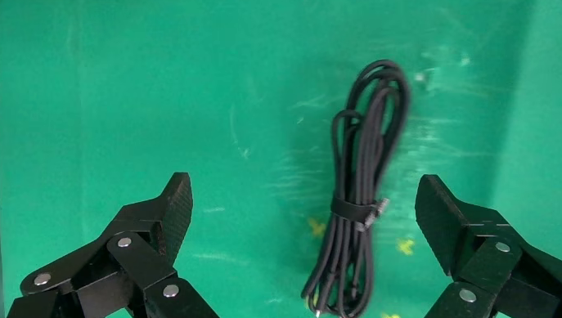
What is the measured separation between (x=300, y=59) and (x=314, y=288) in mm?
170

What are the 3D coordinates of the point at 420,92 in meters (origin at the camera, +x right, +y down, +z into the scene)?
(0.091, -0.043, 0.230)

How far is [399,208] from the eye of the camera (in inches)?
9.73

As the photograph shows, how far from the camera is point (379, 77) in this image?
22.7 centimetres

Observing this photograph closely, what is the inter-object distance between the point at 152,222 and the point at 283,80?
0.17 metres

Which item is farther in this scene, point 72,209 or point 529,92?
point 72,209

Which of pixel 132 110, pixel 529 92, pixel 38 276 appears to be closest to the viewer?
pixel 38 276

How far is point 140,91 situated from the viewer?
29.2 cm

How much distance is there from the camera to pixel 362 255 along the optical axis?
25.4cm

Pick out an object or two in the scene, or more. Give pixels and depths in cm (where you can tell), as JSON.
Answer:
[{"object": "green mat", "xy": [142, 85], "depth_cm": 29.0}, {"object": "data cable", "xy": [357, 195]}]

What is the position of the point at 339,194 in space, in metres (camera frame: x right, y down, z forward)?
(0.041, 0.025, 0.245)

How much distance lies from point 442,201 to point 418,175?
11.1 cm

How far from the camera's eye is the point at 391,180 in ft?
0.81

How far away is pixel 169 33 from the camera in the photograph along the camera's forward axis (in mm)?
275

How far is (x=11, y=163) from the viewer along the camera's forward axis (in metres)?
0.35

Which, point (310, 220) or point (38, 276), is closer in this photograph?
point (38, 276)

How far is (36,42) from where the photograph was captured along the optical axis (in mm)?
315

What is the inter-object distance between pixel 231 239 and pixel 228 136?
3.31 inches
